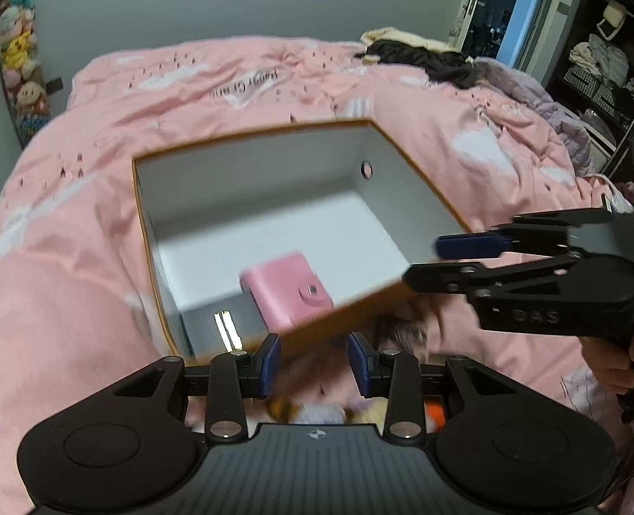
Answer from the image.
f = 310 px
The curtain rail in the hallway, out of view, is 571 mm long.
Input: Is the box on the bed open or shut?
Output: The box is open.
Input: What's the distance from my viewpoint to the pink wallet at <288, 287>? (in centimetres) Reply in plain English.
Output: It's roughly 31.9 cm from the lens.
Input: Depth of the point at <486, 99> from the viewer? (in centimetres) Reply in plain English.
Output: It's roughly 63.9 cm from the lens.
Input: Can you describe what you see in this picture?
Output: A white-lined open box holding a pink wallet-like item and a grey item sits on a bed with pink bedding, with black gripper jaws in the foreground and another gripper held by a hand at the right.
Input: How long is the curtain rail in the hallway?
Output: 571 mm
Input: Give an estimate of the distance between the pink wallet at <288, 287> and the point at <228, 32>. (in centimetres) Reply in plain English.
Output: I get 184.0 cm.
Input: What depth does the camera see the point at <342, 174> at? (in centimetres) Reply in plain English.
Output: Around 44.2 cm.
